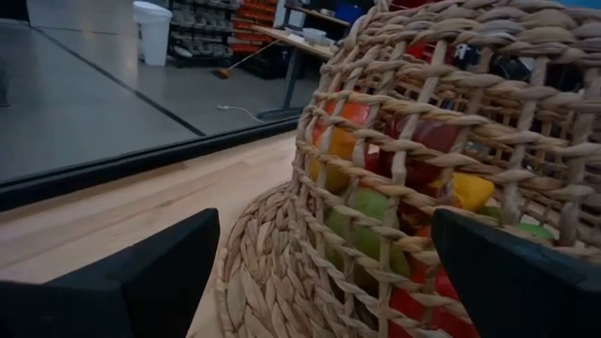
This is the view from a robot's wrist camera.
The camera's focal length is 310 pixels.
[request] So is the red tomato-like fruit at (x=435, y=134) left of the fingers, or right of them? Tell me briefly.
[reply] It's right for the red tomato-like fruit at (x=435, y=134).
[request] How far forward until the jaws are level with the red tomato-like fruit at (x=435, y=134) in centimeters? Round it. Tell me briefly.
[reply] About 7 cm.
